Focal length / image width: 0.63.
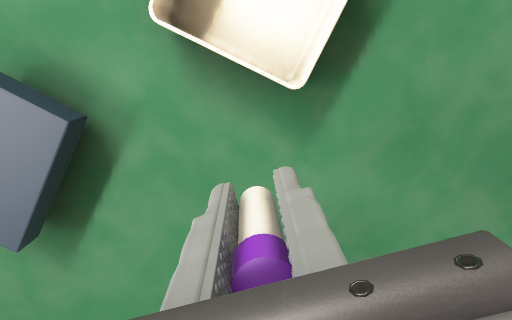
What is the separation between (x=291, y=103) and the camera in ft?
0.950

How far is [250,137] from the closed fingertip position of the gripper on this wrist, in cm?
12.0

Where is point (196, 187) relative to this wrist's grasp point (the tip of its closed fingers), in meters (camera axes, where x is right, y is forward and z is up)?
(-0.057, 0.127, -0.007)

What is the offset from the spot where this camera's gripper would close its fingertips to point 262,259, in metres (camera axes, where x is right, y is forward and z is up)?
(0.001, -0.073, -0.014)

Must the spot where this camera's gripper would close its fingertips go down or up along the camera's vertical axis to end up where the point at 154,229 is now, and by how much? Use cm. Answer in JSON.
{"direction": "down", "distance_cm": 4.9}

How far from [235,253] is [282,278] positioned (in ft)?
0.074

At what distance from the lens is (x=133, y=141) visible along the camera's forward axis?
0.299m

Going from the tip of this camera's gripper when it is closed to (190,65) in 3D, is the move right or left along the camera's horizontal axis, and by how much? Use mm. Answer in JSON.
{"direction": "left", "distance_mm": 57}

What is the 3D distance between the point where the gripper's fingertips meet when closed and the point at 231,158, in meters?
0.123

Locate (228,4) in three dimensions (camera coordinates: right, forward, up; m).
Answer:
(-0.022, 0.264, 0.125)

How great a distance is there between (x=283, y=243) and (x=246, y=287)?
0.88 inches

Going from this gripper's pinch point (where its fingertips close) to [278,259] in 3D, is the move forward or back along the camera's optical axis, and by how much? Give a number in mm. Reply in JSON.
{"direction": "back", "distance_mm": 72}

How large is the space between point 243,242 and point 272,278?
20 millimetres

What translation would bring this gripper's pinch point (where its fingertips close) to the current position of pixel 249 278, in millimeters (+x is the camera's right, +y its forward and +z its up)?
(-3, -72, -21)

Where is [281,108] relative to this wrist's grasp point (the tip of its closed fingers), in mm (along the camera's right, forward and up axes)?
(22, 106, 65)

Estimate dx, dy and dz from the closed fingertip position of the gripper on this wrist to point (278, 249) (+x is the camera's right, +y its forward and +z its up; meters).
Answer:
(0.007, -0.066, -0.013)

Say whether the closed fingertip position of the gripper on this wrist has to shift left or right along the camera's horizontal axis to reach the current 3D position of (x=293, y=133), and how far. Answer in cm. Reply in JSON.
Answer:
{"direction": "right", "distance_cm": 3.3}

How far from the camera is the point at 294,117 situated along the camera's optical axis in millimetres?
293

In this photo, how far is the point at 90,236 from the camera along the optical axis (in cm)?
32.6

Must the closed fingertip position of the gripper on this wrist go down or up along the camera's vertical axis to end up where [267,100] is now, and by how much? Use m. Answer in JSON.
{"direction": "up", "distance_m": 0.072}
